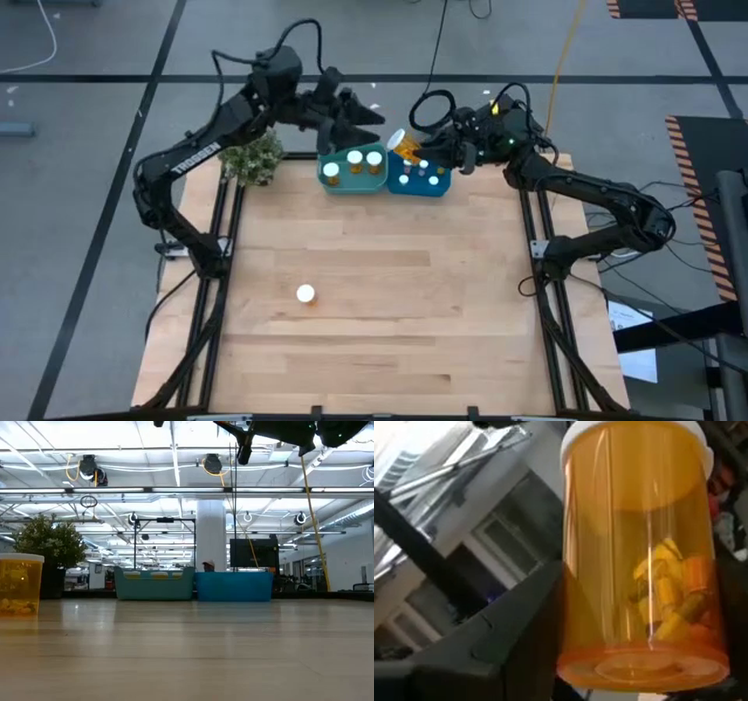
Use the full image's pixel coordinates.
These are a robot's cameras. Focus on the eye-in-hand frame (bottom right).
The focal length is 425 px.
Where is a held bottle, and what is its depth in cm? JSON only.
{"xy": [638, 559], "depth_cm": 9.2}
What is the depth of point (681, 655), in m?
0.09
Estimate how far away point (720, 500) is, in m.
4.05
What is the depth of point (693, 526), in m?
0.10
